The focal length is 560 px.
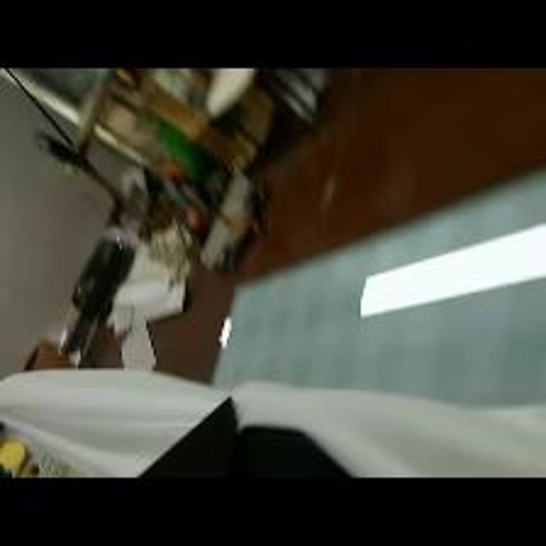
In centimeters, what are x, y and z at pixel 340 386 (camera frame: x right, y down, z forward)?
(11.2, 8.9, 60.6)

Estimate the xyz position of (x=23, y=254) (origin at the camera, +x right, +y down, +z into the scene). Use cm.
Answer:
(-110.1, -25.6, 288.4)

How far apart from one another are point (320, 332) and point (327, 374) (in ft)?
0.197

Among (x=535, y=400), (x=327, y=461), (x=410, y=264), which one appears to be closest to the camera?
(x=327, y=461)

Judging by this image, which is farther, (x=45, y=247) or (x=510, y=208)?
(x=45, y=247)

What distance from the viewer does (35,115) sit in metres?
2.879

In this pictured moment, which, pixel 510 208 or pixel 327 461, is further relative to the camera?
pixel 510 208

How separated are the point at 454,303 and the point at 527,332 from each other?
0.079 meters

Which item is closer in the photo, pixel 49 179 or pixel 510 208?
pixel 510 208

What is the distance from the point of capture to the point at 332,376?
0.622 metres

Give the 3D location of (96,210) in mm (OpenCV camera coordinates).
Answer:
(-765, -509, 3044)

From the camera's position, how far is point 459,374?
488 millimetres

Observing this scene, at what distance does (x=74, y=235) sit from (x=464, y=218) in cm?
270.3

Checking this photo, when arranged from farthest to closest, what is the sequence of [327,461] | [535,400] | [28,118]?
[28,118]
[535,400]
[327,461]

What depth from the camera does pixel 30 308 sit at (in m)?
2.899

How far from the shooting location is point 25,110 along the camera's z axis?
285.8 cm

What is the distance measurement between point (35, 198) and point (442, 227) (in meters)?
2.695

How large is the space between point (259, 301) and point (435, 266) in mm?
312

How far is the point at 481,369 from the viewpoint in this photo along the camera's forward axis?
18.55 inches

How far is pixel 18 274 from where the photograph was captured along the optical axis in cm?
287.3

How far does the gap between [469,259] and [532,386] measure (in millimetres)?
139

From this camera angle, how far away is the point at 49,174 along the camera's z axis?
2929 mm

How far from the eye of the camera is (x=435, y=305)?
1.751ft
